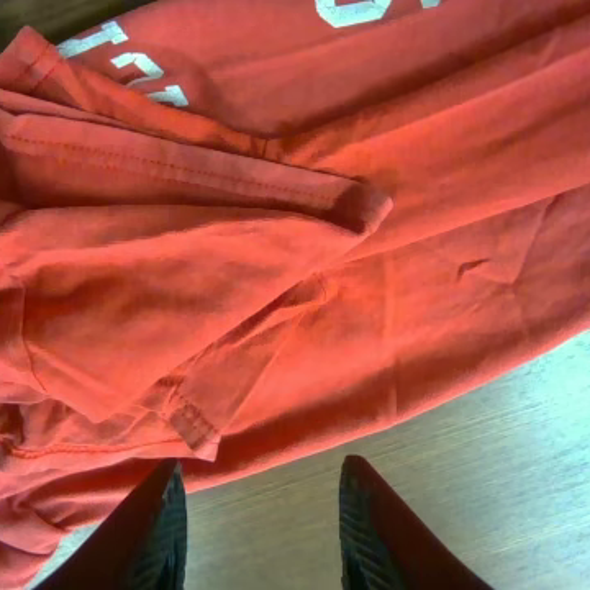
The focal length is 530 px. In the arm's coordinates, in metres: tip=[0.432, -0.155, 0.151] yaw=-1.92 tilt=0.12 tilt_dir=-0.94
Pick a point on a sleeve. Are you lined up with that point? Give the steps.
Sleeve: pixel (186, 182)
Where the gripper would land: (244, 272)
Gap right in the picture ~ -0.022 m
Gap up in the picture ~ 0.035 m
Picture right, in the arm's axes = (cos(yaw), sin(yaw)) = (cos(-1.92), sin(-1.92)) = (-0.342, -0.940)
Picture up, in the arm's axes = (-sin(yaw), cos(yaw)) = (0.940, -0.342)
Move = gap right * picture right + gap up * picture up = -0.022 * (-0.342, -0.940) + 0.035 * (0.940, -0.342) = (0.040, 0.009) m
Target = tip + move = (0.432, -0.155) + (0.040, 0.009) = (0.472, -0.146) m
Length of the move = sqrt(0.040**2 + 0.009**2) = 0.041 m
Lined up (within 0.02 m)? 0.041 >= 0.02, so no
